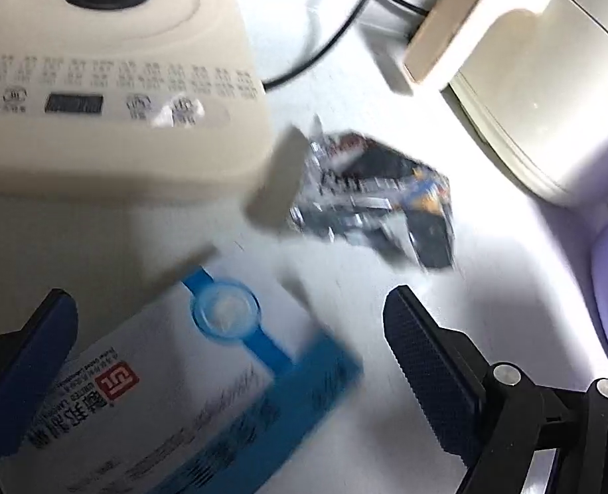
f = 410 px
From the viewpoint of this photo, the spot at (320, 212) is 0.147 m away.
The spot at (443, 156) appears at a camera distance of 0.268 m.
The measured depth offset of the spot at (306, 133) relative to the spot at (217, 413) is 0.113 m.
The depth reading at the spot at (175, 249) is 0.155 m.
